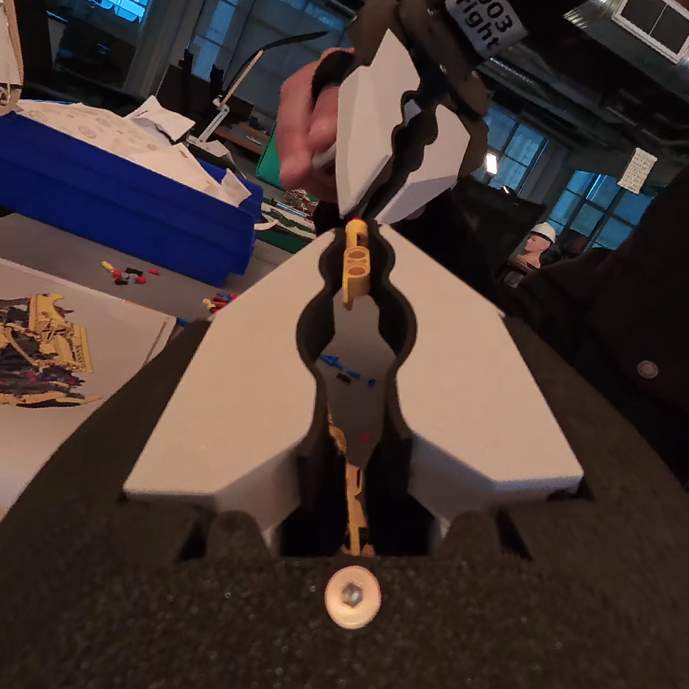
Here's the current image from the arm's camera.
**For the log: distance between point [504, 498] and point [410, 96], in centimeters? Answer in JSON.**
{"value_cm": 17.3}

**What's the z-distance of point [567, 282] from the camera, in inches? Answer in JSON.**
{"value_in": 19.9}

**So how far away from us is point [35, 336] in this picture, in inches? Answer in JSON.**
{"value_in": 13.4}

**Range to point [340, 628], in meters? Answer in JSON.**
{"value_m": 0.053}

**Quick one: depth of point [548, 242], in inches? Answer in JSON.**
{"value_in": 131.0}

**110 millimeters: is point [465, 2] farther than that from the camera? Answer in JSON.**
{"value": true}

